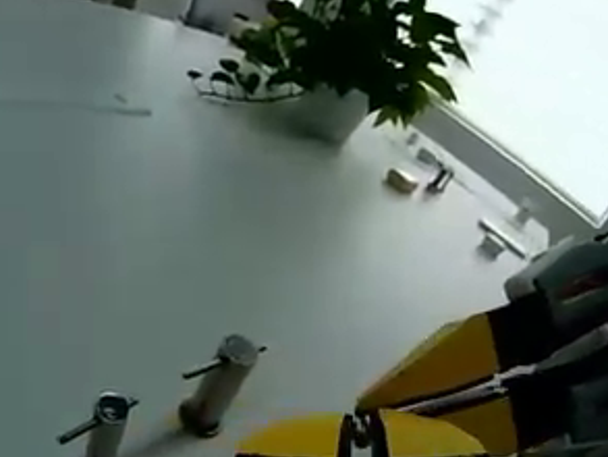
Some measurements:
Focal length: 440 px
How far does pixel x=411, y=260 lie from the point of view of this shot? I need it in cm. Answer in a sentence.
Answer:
The camera is separated from pixel x=411, y=260 by 59.5 cm.
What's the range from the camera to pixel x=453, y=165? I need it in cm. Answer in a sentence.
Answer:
Measured from the camera, pixel x=453, y=165 is 169.8 cm away.
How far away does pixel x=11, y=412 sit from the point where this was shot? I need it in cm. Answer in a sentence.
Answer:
In camera coordinates, pixel x=11, y=412 has a depth of 16.6 cm.
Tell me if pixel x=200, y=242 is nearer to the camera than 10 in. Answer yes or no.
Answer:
No.
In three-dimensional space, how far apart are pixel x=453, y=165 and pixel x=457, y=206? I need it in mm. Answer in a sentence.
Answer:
The Euclidean distance from pixel x=453, y=165 to pixel x=457, y=206 measures 712 mm.
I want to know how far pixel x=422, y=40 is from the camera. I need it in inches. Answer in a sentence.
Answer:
The range from the camera to pixel x=422, y=40 is 30.6 in.
